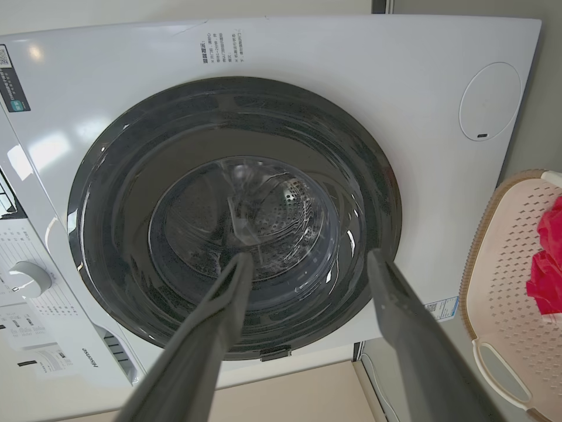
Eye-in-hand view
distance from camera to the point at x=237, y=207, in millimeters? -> roughly 466 millimeters
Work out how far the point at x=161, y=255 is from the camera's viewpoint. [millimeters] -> roughly 450 millimeters
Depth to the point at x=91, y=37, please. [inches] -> roughly 11.6 inches
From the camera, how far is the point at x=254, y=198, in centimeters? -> roughly 46.2 centimeters
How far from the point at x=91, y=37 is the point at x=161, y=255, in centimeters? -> roughly 28.8 centimeters
